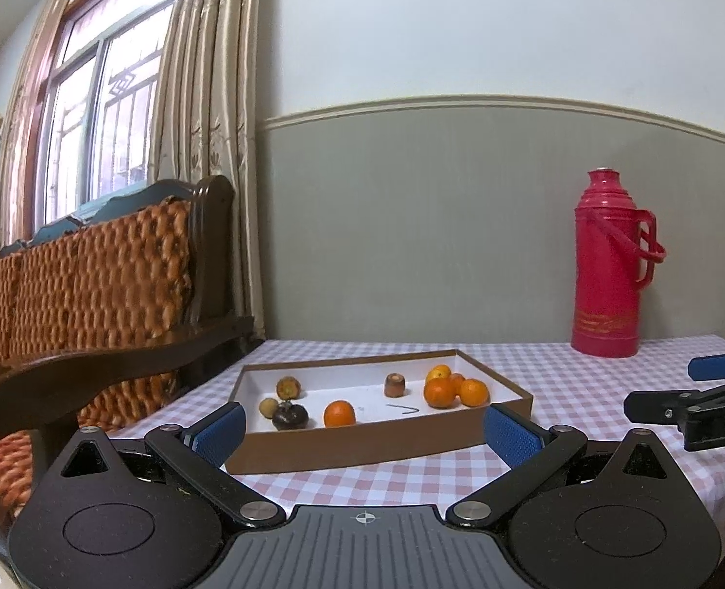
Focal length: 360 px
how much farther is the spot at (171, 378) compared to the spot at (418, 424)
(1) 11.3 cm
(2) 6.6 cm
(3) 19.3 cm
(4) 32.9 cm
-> (4) 32.9 cm
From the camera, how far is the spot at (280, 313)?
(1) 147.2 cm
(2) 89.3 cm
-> (2) 89.3 cm
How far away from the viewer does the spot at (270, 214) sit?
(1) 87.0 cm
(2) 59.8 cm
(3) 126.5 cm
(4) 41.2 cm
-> (1) 87.0 cm
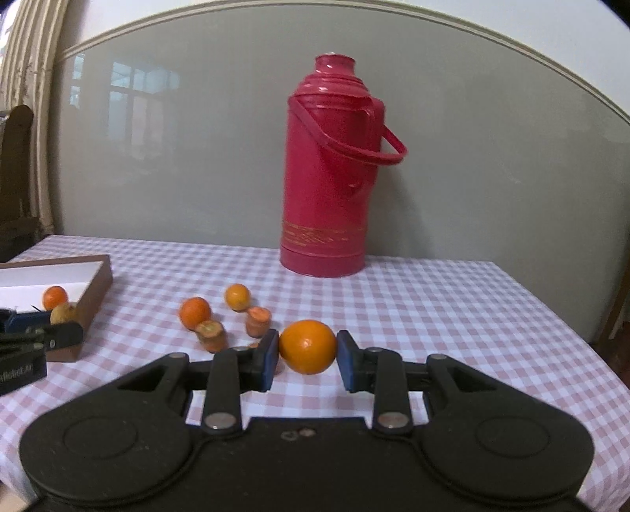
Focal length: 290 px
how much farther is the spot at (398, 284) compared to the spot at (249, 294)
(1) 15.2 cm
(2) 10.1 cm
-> (2) 10.1 cm
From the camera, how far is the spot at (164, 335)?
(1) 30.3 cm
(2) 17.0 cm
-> (1) 30.3 cm
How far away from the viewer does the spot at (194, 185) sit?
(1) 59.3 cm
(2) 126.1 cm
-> (1) 59.3 cm
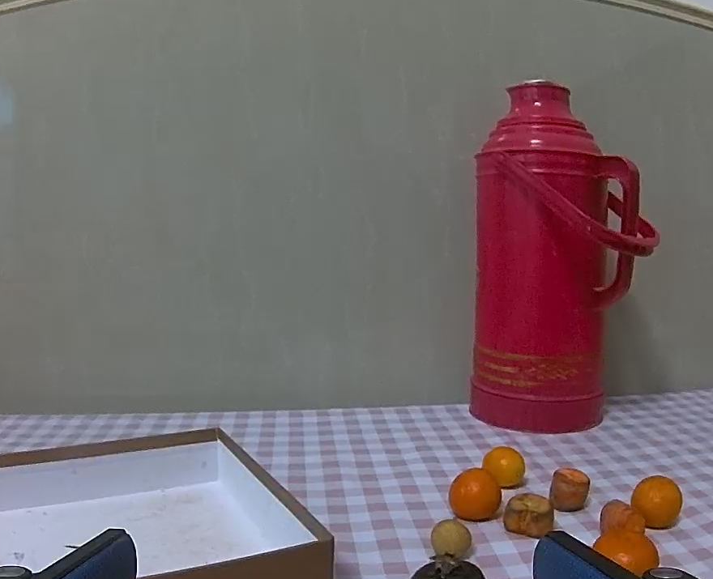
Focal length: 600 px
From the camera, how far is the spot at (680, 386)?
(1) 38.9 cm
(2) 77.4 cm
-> (2) 77.4 cm
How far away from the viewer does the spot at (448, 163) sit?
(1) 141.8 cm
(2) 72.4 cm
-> (2) 72.4 cm
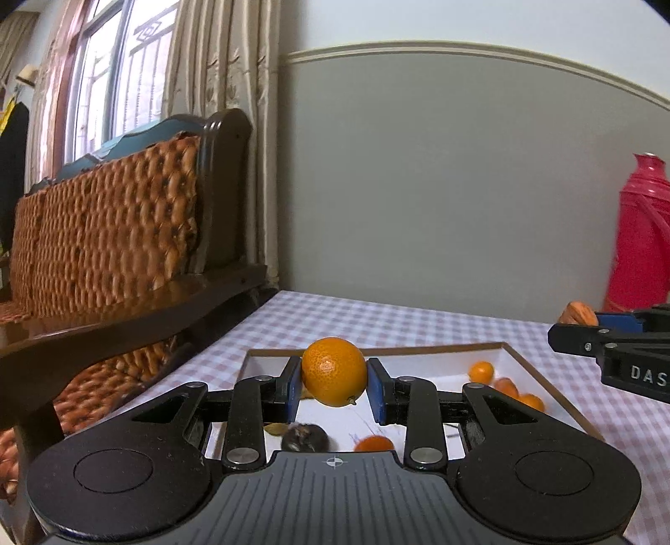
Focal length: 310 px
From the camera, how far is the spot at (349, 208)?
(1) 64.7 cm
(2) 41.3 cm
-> (1) 64.7 cm
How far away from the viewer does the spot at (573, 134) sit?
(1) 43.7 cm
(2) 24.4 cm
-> (1) 43.7 cm
